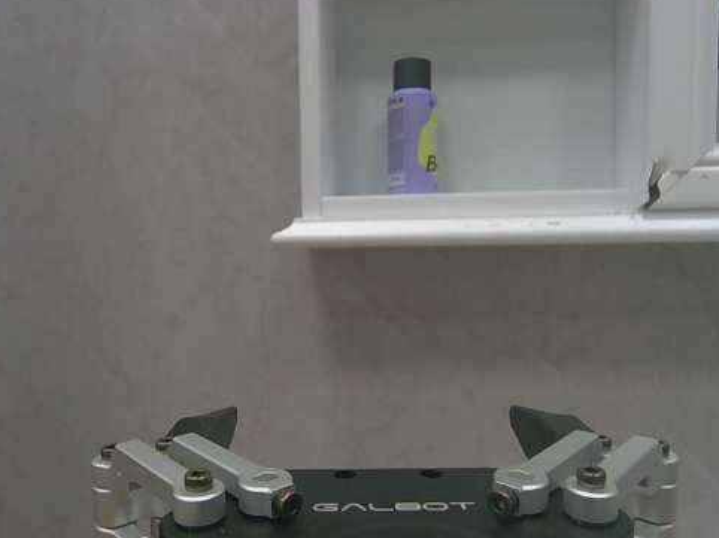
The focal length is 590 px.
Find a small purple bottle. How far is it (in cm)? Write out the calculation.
Position in the image: (412, 118)
Endpoints: (413, 57), (413, 192)
Apparent size = 192 - 57 = 135 px
Actual size: about 11.9 cm
Depth = focal length * actual size / apparent size = 590 * 11.9 / 135 = 52.0 cm
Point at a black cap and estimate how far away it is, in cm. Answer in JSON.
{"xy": [412, 70], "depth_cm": 50.4}
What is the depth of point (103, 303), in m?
0.624
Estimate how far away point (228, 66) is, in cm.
57.8
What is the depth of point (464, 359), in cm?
58.5
